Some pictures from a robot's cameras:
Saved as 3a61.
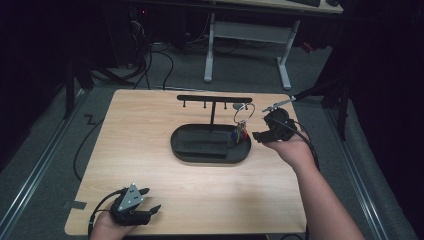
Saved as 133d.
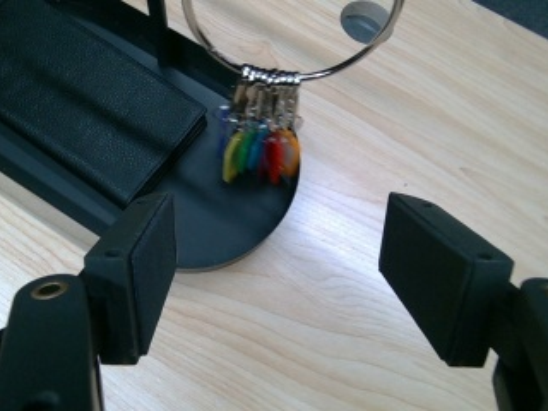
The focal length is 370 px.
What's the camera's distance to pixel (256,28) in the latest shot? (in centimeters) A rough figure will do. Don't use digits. thirty-three centimetres
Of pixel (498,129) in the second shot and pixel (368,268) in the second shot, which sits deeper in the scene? pixel (498,129) in the second shot
